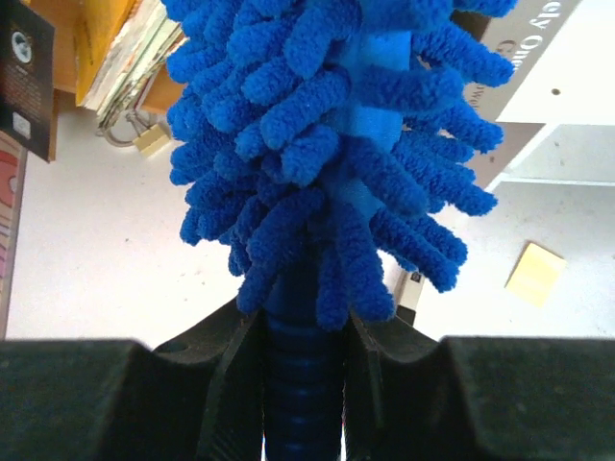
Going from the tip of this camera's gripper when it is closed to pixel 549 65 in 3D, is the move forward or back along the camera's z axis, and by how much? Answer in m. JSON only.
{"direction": "forward", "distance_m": 0.194}

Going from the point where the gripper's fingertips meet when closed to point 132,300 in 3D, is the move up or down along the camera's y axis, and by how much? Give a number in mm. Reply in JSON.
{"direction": "down", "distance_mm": 87}

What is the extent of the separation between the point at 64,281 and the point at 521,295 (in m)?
0.673

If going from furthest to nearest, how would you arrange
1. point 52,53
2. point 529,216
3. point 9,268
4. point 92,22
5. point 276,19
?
point 9,268 > point 529,216 > point 92,22 > point 52,53 > point 276,19

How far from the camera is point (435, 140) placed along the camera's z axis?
0.095 metres

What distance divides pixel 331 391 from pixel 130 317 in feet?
1.739

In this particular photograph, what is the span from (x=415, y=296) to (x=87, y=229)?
0.511 m

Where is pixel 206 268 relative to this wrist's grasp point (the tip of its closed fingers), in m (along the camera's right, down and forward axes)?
(-0.150, 0.040, 0.416)

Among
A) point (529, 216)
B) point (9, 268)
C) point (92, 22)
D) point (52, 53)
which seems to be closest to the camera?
point (52, 53)

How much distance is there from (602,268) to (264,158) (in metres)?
0.615

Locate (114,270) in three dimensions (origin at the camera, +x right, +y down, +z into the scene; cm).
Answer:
(-29.6, 6.2, 57.5)

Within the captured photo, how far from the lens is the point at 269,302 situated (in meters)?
0.096

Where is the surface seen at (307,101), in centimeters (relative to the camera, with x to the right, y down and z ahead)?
(0.0, -2.6, 7.6)

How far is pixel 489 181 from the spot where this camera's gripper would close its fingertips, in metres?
0.402

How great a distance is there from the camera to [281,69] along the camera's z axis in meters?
0.077

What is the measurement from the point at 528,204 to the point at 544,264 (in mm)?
94

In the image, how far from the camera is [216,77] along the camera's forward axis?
0.091m

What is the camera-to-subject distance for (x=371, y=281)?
7.8 cm

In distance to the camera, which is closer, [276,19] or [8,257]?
[276,19]

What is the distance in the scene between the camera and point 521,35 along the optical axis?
0.227 meters

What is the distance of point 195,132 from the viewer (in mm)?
95

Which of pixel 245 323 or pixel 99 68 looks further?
pixel 99 68

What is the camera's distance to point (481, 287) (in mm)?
529

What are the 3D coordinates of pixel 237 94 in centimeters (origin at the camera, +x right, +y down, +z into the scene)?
(-1.6, -3.1, 8.6)

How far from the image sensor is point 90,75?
0.467 m

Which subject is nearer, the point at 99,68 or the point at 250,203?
the point at 250,203

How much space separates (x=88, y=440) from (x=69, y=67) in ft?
2.009
